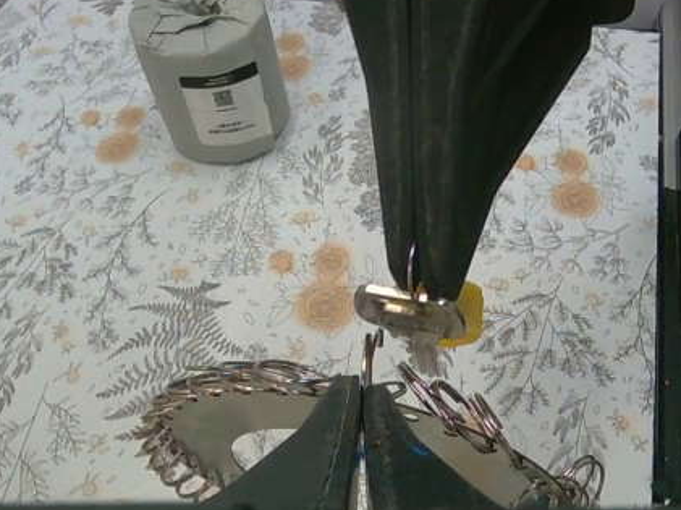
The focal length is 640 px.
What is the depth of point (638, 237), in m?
0.489
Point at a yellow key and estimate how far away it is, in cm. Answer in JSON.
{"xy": [471, 297], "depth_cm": 14.5}
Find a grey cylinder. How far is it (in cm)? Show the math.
Pixel: (203, 33)
Opposite edges: (150, 86), (275, 52)
Size in the image = √((275 − 150)² + (86 − 52)²) = 130 px
Physical size ≈ 10.2 cm
Depth = focal length × physical size / size in the image = 640 × 10.2 / 130 = 50.2 cm
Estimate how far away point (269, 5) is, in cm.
67.7
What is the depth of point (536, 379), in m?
0.432
